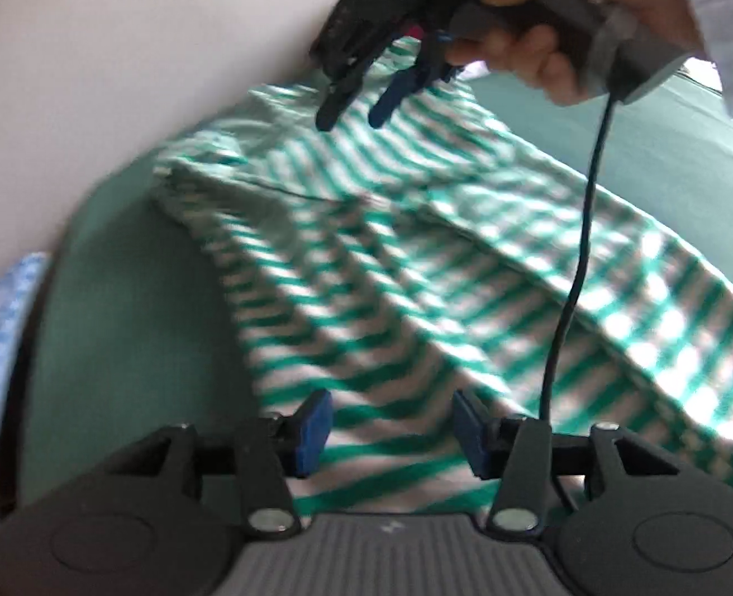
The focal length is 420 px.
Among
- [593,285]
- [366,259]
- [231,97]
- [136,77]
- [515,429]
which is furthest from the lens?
[231,97]

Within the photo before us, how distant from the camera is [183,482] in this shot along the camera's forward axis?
71 millimetres

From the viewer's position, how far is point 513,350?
187 mm

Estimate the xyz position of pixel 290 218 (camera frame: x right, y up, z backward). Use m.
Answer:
(-0.055, 0.057, -0.294)

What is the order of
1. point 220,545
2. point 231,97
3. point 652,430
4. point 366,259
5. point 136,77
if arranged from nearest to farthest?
point 220,545, point 652,430, point 366,259, point 136,77, point 231,97

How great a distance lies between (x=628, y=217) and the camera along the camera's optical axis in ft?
0.715

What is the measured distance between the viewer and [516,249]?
228 mm

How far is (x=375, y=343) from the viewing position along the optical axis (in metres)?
0.212

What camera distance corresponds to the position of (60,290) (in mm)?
378

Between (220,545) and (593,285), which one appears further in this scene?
(593,285)

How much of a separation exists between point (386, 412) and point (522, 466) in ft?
0.370

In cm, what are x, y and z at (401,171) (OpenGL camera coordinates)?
(2.5, 9.4, -30.1)

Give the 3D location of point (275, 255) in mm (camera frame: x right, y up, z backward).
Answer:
(-63, 29, -284)

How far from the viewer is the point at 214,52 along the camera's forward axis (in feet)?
1.596

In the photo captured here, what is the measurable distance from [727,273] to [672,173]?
0.363ft

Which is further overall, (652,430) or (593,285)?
(593,285)

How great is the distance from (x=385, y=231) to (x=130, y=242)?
292 mm

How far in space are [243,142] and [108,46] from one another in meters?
0.254

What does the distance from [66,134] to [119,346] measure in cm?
34.9

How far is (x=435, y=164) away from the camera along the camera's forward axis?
302mm

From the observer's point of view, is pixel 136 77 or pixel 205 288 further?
pixel 136 77

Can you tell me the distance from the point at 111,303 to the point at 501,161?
350 mm

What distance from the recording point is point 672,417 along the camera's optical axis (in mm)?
138
